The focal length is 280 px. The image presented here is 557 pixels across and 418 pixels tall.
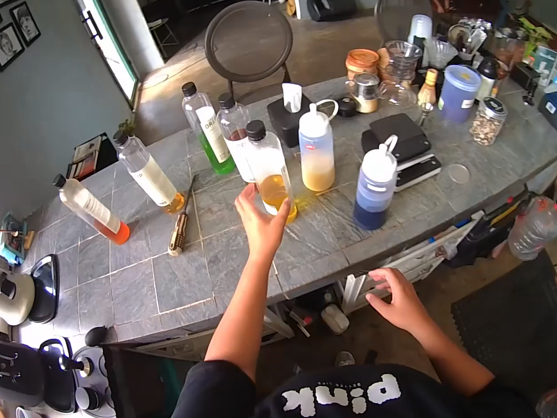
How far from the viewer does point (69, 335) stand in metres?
0.55

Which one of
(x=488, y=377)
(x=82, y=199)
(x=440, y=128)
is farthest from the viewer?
(x=440, y=128)

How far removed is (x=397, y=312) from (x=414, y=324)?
0.04 metres

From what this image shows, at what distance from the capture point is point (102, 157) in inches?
51.96

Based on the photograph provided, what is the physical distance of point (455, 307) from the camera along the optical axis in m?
1.24

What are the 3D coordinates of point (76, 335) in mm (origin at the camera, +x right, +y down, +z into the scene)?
(-570, 352, 549)

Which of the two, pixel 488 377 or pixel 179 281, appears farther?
pixel 179 281

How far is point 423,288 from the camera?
1358 millimetres

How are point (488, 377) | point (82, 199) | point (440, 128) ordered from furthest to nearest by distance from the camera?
point (440, 128) → point (82, 199) → point (488, 377)

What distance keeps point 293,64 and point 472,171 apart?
2299mm

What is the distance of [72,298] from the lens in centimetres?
61.6

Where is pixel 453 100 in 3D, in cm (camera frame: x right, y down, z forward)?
(53.3, -33.2, 66.7)

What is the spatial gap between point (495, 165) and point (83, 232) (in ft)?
4.22

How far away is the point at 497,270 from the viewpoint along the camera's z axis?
1258 millimetres

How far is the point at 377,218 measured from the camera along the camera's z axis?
1.765ft

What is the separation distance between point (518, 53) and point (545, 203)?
81.5cm

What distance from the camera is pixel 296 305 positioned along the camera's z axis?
1259 millimetres

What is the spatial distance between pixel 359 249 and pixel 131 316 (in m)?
0.57

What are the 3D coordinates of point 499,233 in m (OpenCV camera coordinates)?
(1.035, 0.122, 0.977)

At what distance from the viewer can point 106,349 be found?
528 mm

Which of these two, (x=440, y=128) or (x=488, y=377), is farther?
(x=440, y=128)

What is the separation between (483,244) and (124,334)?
136.0 cm
